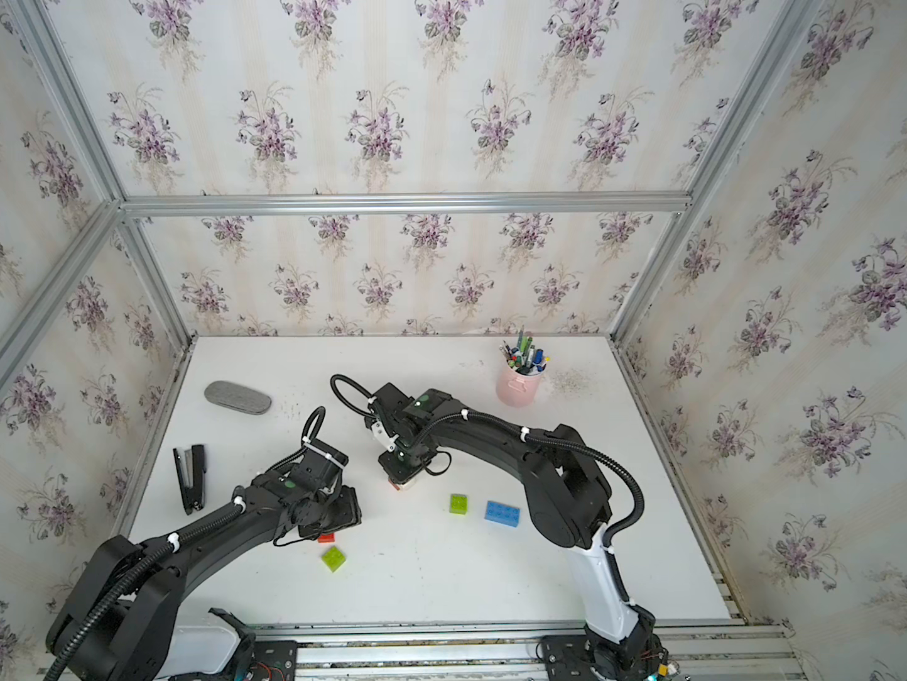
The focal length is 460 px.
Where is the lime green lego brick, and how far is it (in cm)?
(333, 558), 84.0 cm
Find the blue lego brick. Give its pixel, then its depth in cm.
(495, 511), 89.7 cm
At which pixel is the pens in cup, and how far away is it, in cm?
(524, 359), 105.8 cm
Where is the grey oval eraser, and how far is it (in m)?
(235, 395), 1.046 m
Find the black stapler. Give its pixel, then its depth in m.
(191, 461), 0.955 m
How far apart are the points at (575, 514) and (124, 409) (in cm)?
92.0
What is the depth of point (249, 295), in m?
1.167
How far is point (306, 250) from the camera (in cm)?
107.0
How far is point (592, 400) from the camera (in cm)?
110.0
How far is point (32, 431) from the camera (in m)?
0.747
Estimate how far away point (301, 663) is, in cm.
75.2
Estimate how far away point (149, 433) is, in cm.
107.7
